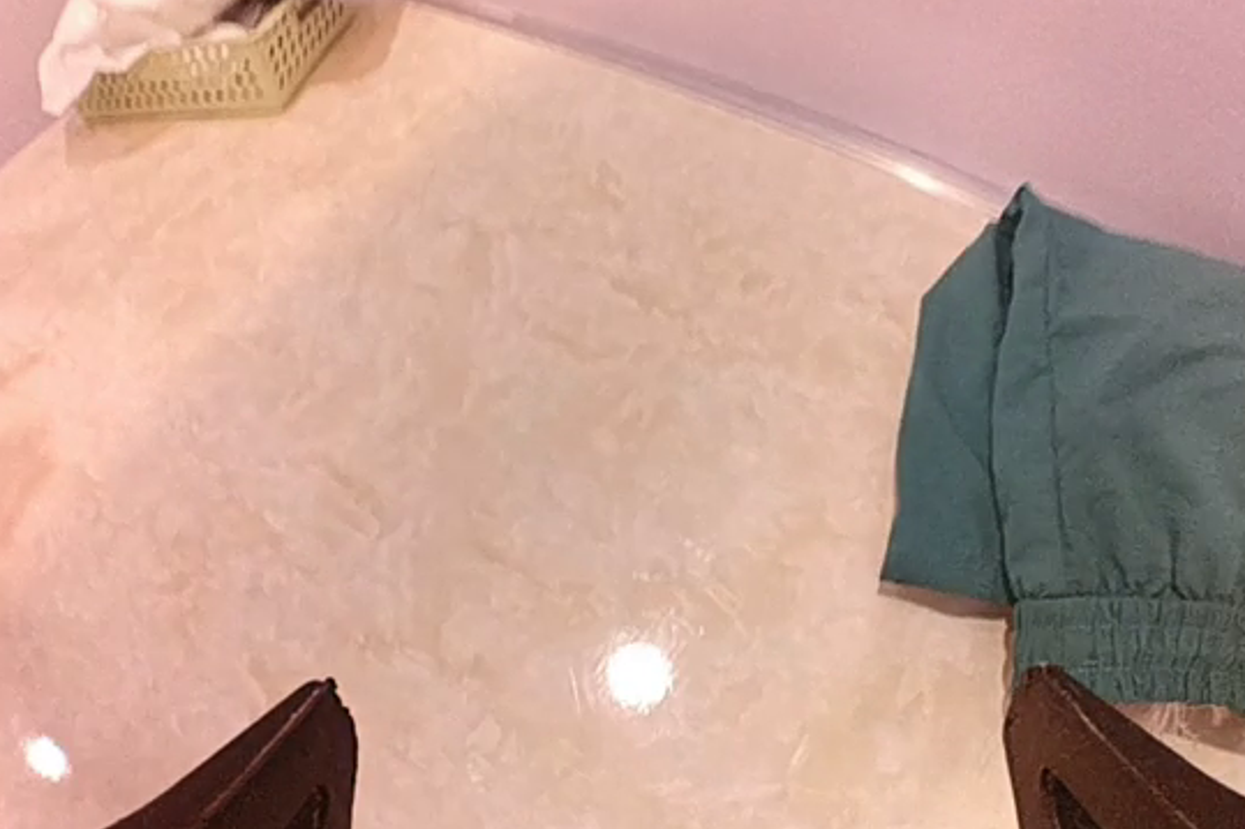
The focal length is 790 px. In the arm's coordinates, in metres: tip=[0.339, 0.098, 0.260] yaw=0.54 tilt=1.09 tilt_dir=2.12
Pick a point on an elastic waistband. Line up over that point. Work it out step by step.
Elastic waistband: pixel (1139, 652)
Going straight down, the gripper lands at: (693, 816)
Gap right in the picture ≈ 0.193 m
Gap up in the picture ≈ 0.044 m
Picture right, in the arm's axes = (cos(yaw), sin(yaw)) = (cos(0.54), sin(0.54)) = (0.858, 0.514)
Picture up, in the arm's axes = (-sin(yaw), cos(yaw)) = (-0.514, 0.858)
Move = gap right × picture right + gap up × picture up = 0.193 × (0.858, 0.514) + 0.044 × (-0.514, 0.858) = (0.143, 0.137) m
New position = tip + move = (0.339, 0.098) + (0.143, 0.137) = (0.482, 0.235) m
Distance to move = √(0.143² + 0.137²) = 0.198 m
Already lined up (within 0.02 m)? 0.198 ≥ 0.02, so no
